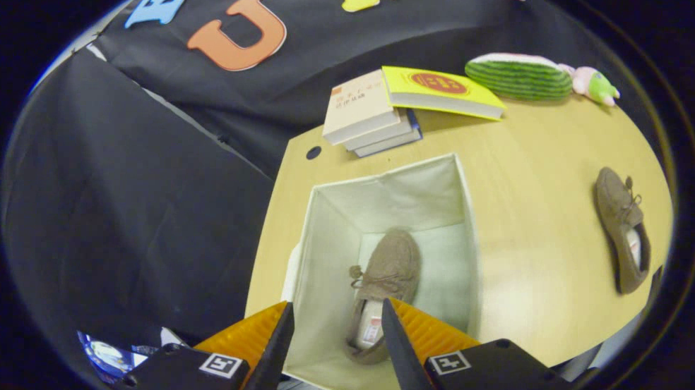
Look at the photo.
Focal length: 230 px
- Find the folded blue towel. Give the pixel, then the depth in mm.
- I can't see the folded blue towel here.
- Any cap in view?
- No.
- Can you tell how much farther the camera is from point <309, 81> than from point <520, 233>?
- Approximately 389 millimeters.
